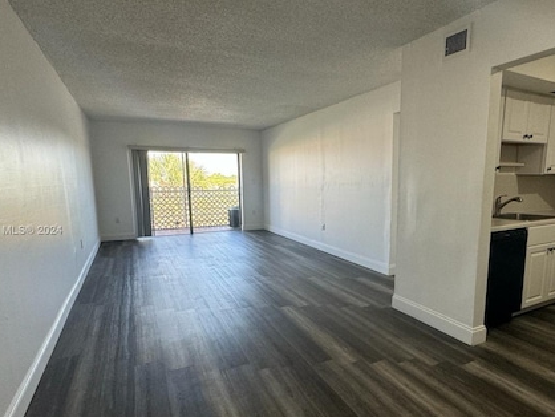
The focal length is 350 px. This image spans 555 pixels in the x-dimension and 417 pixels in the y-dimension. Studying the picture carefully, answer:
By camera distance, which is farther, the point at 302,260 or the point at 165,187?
the point at 165,187

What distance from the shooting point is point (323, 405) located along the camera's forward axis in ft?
5.99

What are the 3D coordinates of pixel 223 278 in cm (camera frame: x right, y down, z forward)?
(-64, 89, 440)

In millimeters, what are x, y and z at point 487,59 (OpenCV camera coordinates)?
(1411, -988, 2226)

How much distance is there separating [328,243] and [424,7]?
3.86m

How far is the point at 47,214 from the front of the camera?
3.00 metres

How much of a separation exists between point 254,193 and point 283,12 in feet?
19.6

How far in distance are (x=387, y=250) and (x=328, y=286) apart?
3.10ft

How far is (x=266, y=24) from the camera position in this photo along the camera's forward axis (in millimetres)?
2665

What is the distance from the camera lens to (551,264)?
287cm

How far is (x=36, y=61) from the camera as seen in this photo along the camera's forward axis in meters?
3.16

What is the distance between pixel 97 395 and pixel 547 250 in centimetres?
361

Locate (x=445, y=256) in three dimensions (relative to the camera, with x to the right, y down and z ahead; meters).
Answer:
(1.34, 0.39, 2.59)

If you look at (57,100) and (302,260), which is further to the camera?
(302,260)

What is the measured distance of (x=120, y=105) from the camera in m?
5.72

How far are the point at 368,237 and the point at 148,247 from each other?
4036 mm

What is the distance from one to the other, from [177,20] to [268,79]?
1504mm

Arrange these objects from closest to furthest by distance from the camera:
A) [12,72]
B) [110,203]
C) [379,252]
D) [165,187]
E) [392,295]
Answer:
1. [12,72]
2. [392,295]
3. [379,252]
4. [110,203]
5. [165,187]

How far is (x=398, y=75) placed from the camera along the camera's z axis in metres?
3.77

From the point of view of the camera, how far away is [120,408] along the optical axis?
76.5 inches

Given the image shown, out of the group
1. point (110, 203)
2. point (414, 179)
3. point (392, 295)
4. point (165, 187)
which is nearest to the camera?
point (414, 179)

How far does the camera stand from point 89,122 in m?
7.02

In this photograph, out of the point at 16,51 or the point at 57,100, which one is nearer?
the point at 16,51
